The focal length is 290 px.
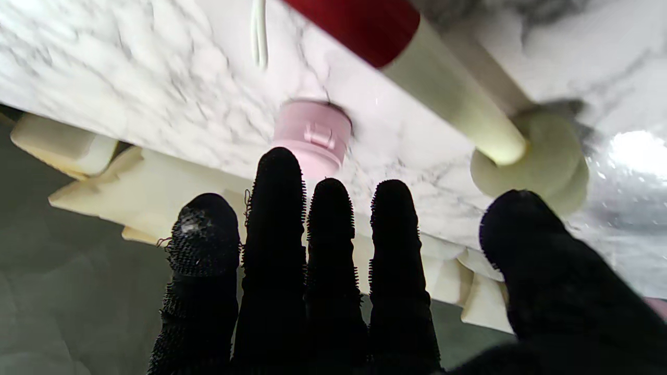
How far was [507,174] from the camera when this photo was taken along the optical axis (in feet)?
0.57

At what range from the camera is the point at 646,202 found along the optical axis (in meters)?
0.25

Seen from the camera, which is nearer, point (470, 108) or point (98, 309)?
point (470, 108)

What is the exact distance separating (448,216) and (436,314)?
0.47 m

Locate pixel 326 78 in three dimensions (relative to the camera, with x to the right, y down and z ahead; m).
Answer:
(0.001, -0.077, 0.196)

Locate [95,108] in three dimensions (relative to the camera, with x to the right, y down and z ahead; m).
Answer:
(-0.293, -0.105, 0.357)

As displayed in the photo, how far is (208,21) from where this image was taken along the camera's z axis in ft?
0.56

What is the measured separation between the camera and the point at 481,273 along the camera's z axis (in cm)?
84.0

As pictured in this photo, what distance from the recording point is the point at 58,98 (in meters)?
0.36

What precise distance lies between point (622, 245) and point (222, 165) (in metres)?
0.60

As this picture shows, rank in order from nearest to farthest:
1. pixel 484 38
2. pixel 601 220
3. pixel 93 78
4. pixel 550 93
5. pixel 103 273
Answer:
1. pixel 484 38
2. pixel 550 93
3. pixel 93 78
4. pixel 601 220
5. pixel 103 273

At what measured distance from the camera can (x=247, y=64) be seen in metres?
0.20

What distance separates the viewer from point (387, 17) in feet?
0.35

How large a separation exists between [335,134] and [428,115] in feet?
0.23

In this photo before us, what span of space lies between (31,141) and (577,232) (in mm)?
829

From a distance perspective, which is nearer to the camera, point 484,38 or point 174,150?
point 484,38

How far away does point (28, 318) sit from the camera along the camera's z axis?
446 mm

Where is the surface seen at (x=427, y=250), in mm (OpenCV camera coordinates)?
(281, 165, 787)

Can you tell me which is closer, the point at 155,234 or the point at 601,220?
the point at 601,220

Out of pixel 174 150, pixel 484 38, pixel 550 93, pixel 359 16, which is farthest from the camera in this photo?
pixel 174 150

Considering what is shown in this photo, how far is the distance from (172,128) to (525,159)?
14.87 inches

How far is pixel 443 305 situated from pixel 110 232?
823 mm

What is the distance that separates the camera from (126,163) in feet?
1.71
